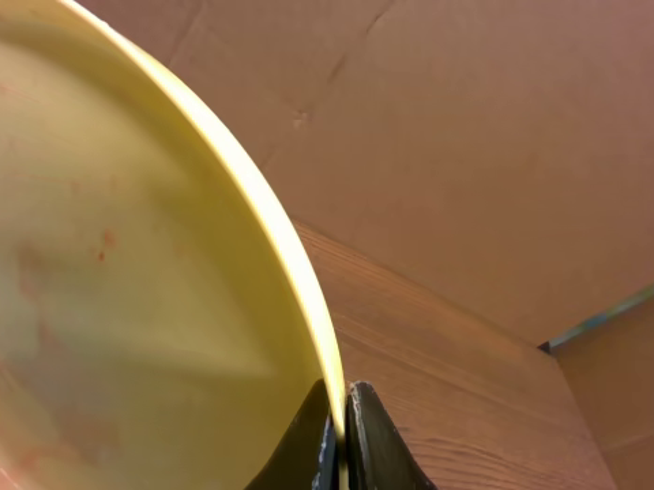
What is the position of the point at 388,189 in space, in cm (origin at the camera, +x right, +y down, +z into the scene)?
(8.2, -7.2, 57.6)

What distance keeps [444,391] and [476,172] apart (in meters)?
0.29

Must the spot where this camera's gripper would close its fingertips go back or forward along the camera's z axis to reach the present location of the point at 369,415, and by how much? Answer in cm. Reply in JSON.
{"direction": "back", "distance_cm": 2.1}

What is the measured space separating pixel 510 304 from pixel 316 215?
1.271ft

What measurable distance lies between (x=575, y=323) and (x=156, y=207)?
86.5 cm

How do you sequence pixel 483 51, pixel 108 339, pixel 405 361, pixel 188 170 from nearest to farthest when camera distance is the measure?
1. pixel 188 170
2. pixel 108 339
3. pixel 483 51
4. pixel 405 361

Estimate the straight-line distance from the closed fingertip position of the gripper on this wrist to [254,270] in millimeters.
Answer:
35

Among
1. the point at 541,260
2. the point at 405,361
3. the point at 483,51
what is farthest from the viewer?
the point at 541,260

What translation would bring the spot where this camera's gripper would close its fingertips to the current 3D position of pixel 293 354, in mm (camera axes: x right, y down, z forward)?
(-10, -10, 4)

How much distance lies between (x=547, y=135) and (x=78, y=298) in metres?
0.55

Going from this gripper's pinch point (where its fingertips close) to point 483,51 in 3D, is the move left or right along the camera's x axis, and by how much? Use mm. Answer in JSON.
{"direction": "right", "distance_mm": 163}

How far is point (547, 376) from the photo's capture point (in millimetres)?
797

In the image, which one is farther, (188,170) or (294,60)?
(294,60)

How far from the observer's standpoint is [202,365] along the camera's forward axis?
0.11 metres

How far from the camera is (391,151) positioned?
53.9cm

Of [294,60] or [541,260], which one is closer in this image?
[294,60]

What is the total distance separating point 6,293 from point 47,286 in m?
0.02

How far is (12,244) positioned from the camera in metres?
0.12

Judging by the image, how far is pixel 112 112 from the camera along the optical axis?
0.10 meters

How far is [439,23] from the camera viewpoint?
1.450ft

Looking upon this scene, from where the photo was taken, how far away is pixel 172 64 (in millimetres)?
458

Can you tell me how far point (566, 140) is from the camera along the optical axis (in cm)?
53.7

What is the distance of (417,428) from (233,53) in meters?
0.45

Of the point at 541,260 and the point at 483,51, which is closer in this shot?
the point at 483,51

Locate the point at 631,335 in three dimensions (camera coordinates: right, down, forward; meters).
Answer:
(0.558, 0.166, 0.785)

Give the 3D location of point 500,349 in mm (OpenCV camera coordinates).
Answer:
(296, 177, 742)

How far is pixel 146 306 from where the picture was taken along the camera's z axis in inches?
4.50
